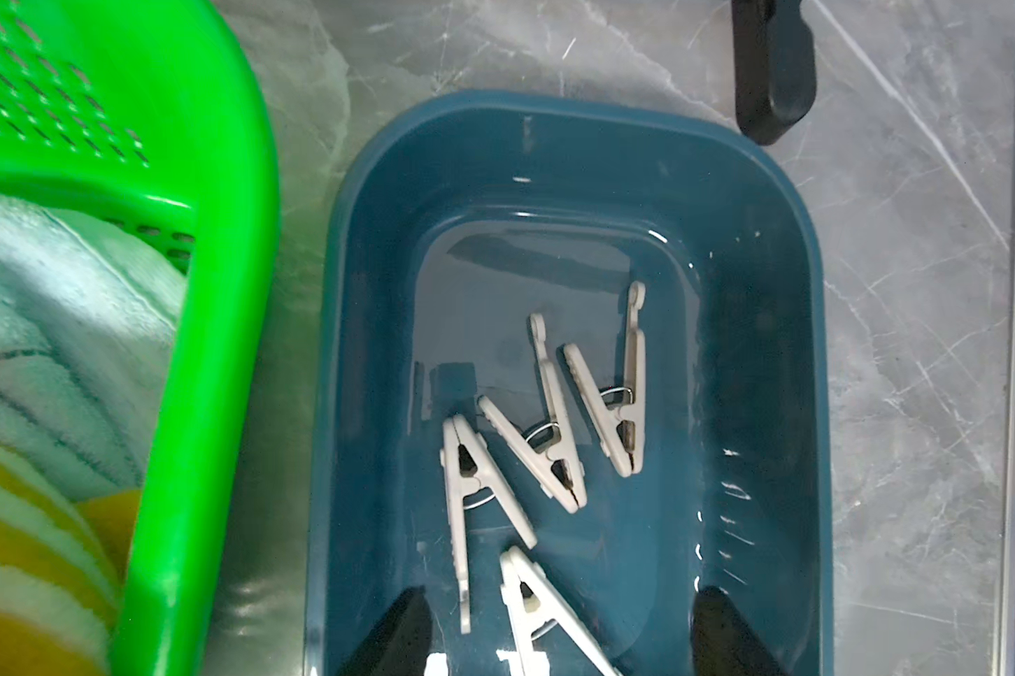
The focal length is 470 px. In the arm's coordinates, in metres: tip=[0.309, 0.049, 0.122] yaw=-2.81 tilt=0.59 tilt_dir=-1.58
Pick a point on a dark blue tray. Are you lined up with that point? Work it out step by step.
Dark blue tray: pixel (747, 226)
Where the gripper would land: (511, 501)
Offset right in the image: about 0.089 m
Offset up in the image: about 0.105 m
Image right, in the arm's axes = (cos(yaw), sin(yaw)) = (cos(-2.81), sin(-2.81)) = (-0.946, -0.326)
Image up, in the arm's axes = (-sin(yaw), cos(yaw)) = (0.326, -0.946)
Move = offset right * image right + offset up * image up = 0.089 * (-0.946, -0.326) + 0.105 * (0.326, -0.946) = (-0.050, -0.128) m
Goal = tip + move = (0.309, 0.049) + (-0.050, -0.128) = (0.259, -0.079) m
Length of the move = sqrt((-0.050)^2 + (-0.128)^2) = 0.137 m
Lined up (within 0.02 m)? 0.137 >= 0.02, so no
